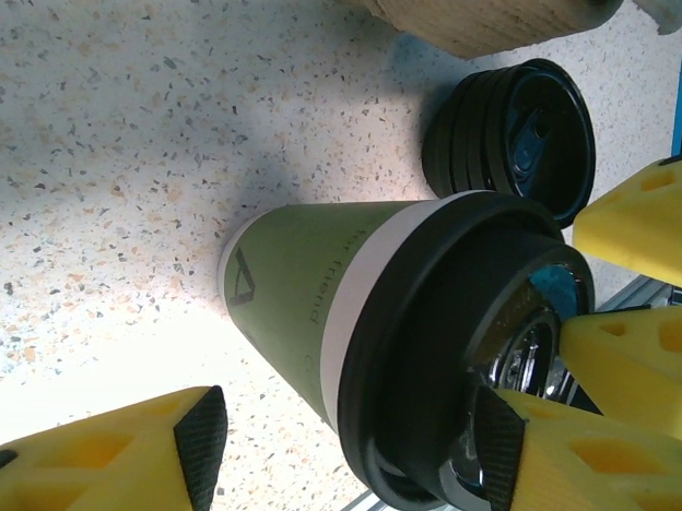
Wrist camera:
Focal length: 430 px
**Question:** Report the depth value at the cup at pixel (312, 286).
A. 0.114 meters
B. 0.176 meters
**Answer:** A. 0.114 meters

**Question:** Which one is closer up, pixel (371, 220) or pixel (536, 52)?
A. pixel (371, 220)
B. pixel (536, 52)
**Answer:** A. pixel (371, 220)

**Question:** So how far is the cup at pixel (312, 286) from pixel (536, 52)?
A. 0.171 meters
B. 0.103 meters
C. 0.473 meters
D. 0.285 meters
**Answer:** D. 0.285 meters

